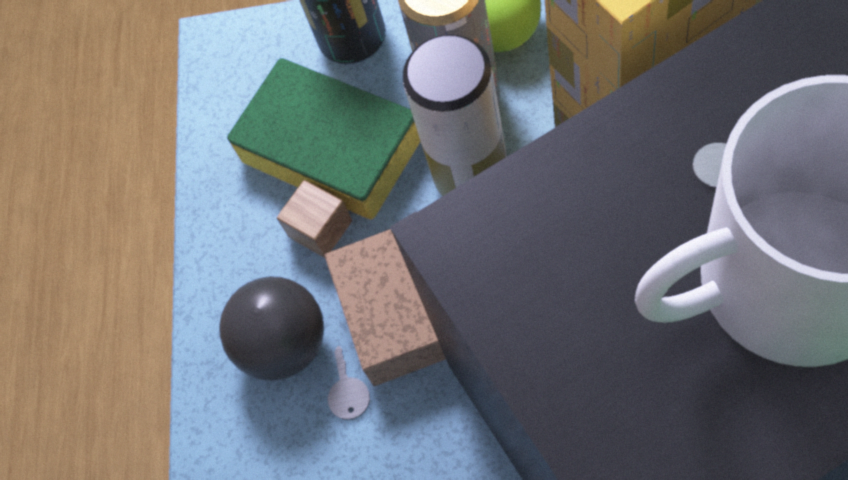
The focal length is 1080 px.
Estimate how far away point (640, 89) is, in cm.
51.2
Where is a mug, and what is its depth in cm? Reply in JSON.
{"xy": [790, 216], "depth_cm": 47.0}
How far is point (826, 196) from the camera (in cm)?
47.1
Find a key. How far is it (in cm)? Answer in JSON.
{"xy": [347, 393], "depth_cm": 69.5}
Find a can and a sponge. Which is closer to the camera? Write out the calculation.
Can: pixel (454, 108), depth ~ 62.2 cm
Sponge: pixel (325, 136), depth ~ 74.0 cm
Depths: 62.2 < 74.0
Closer to the camera: can
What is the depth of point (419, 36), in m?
0.667
